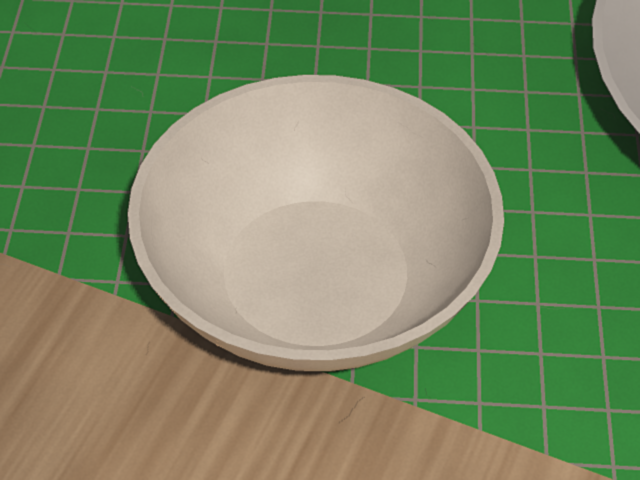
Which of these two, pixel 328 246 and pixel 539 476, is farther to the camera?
pixel 328 246

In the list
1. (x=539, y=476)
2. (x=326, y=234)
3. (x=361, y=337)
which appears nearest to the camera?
(x=539, y=476)

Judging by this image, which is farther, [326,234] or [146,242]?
[326,234]

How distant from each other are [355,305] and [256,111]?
0.219 feet

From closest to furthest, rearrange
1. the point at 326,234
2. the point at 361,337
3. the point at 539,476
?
the point at 539,476 < the point at 361,337 < the point at 326,234

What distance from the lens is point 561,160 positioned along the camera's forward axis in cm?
42.4

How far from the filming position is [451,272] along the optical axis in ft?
1.23

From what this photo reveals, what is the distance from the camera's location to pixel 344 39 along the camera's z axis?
0.46 m

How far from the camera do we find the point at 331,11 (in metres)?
0.47

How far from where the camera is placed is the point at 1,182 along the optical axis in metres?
0.42

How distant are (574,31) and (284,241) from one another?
0.14 metres

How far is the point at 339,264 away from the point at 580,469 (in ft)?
0.30

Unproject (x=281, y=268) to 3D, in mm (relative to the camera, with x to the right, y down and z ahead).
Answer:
(-11, 8, 389)

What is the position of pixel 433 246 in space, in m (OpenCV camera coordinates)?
(0.033, 0.002, 0.388)

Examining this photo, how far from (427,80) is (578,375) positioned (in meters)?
0.12

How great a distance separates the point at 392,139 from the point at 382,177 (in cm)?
1.2

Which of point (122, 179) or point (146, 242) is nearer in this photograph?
point (146, 242)

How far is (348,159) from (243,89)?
39mm

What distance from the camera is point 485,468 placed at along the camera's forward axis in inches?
13.88

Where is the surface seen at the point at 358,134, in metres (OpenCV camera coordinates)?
(0.012, -0.032, 0.403)

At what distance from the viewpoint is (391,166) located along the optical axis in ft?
1.32

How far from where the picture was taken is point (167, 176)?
0.38m

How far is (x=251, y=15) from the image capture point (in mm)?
467
